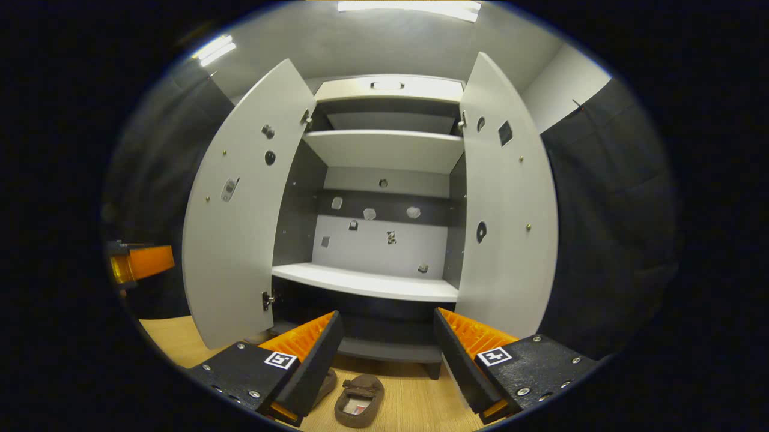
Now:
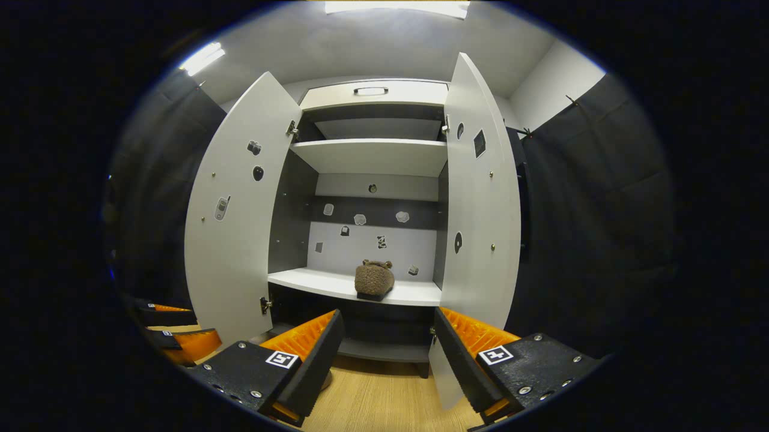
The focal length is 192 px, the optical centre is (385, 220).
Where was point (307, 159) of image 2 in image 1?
[318, 150]
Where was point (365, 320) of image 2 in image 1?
[370, 319]
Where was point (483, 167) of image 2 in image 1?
[511, 154]
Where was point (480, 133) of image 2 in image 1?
[506, 123]
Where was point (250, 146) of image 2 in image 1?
[264, 129]
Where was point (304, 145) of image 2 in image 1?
[317, 135]
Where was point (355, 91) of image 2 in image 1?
[372, 85]
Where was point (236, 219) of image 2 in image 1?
[243, 204]
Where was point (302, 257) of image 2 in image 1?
[307, 252]
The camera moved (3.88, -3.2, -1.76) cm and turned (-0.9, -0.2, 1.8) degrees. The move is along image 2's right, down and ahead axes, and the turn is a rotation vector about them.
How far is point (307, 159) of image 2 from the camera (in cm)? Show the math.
Same point in image 1: (318, 150)
Lens distortion: too large to triangulate
Depth by eye ≈ 61.2 cm
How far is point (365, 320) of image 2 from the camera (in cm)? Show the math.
Same point in image 1: (370, 319)
Lens distortion: too large to triangulate
Depth by eye ≈ 60.8 cm
